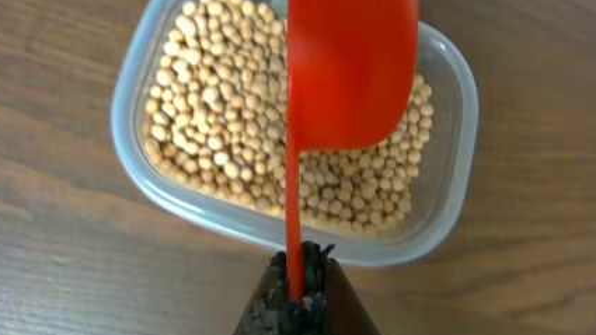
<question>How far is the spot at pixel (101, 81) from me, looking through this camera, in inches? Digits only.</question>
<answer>10</answer>
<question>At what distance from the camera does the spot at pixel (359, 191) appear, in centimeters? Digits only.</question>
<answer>24</answer>
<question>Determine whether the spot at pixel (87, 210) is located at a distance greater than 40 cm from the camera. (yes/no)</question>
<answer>no</answer>
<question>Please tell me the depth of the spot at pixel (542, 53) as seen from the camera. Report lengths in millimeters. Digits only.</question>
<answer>327</answer>
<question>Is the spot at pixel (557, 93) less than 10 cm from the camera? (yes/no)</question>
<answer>no</answer>
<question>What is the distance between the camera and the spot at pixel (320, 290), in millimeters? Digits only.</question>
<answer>81</answer>
